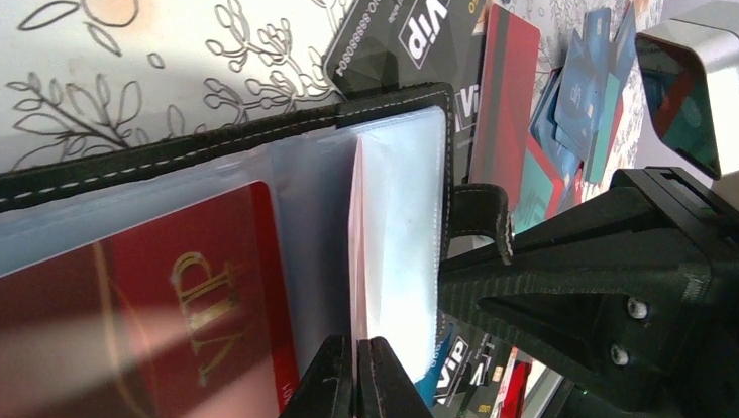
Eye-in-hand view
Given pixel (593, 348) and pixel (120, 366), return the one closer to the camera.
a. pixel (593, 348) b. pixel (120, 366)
b
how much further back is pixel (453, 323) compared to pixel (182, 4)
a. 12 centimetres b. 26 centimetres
a
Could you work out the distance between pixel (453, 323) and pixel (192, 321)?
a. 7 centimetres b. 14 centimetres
b
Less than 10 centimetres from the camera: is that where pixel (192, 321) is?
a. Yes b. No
a
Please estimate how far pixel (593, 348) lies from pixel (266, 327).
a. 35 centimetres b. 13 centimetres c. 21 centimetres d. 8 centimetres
b
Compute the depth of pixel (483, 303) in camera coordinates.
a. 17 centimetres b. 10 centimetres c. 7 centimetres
a
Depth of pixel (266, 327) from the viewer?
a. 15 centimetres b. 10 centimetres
b
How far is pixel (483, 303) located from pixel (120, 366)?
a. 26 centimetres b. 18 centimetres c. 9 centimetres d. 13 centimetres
d
